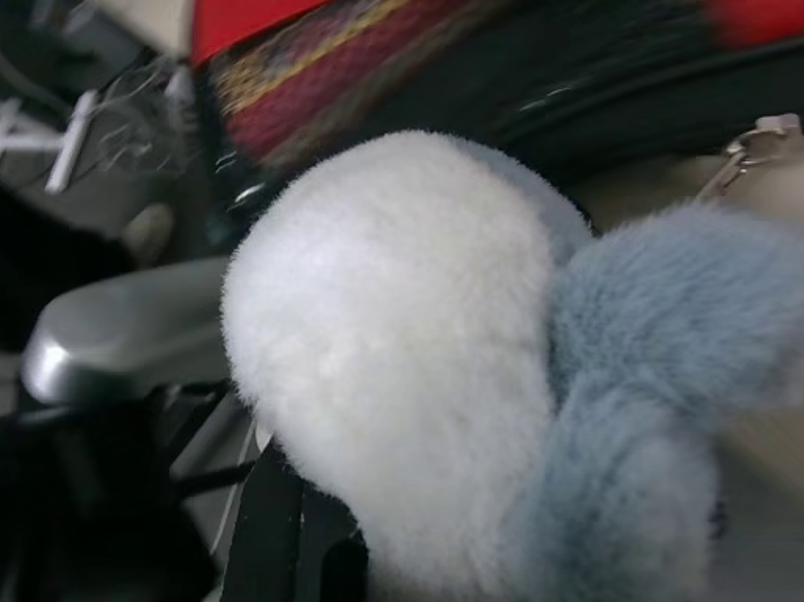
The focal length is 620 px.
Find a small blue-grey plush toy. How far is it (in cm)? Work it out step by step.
Pixel: (510, 386)
Endpoints: (226, 340), (713, 468)
Size in the image = sqrt((713 - 226)^2 + (468 - 340)^2) = 504 px
True size: about 4.8 cm
Distance from the camera = focal length * true size / size in the image = 620 * 4.8 / 504 = 5.9 cm
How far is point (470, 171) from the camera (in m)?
0.07
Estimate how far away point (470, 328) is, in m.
0.06
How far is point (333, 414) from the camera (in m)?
0.06
